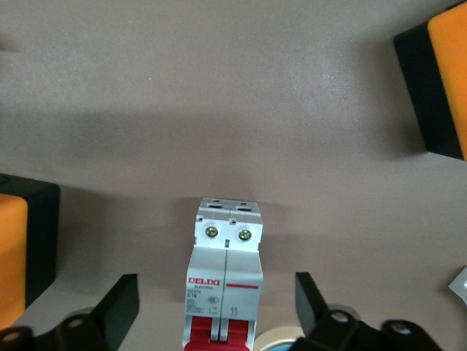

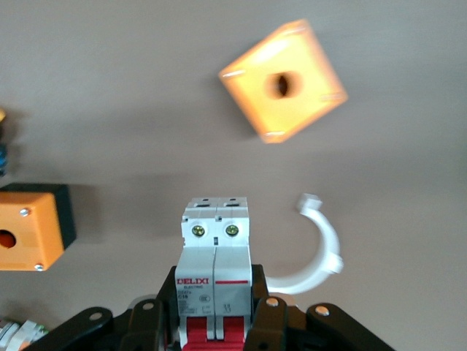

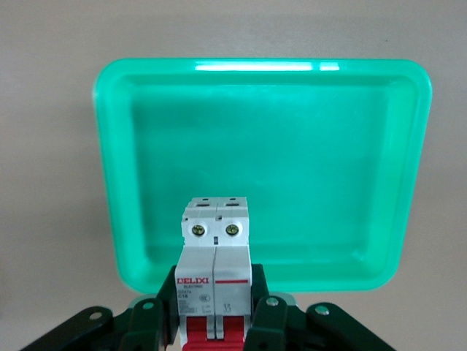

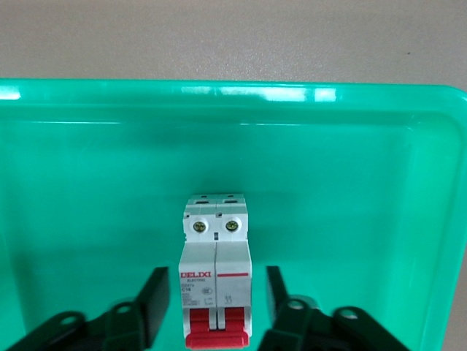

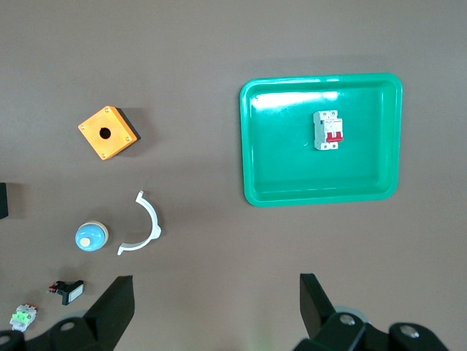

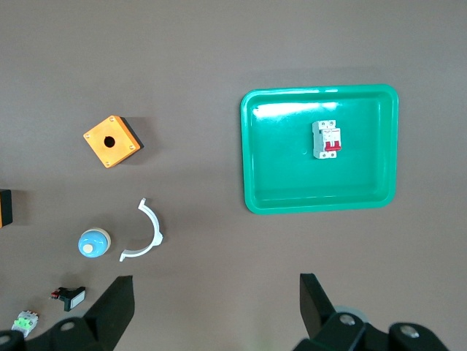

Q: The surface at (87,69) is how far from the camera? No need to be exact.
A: 58 cm
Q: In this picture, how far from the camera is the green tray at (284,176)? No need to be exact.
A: 63 cm
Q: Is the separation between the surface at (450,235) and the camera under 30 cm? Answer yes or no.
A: no
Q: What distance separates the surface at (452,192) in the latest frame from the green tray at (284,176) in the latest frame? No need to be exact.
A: 40 cm
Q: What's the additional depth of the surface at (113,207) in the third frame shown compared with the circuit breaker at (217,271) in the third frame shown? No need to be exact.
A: 17 cm
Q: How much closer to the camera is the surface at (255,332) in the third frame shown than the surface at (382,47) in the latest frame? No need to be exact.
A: 50 cm
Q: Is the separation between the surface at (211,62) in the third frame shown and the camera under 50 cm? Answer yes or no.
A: yes
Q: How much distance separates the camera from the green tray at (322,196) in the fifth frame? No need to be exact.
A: 60 cm
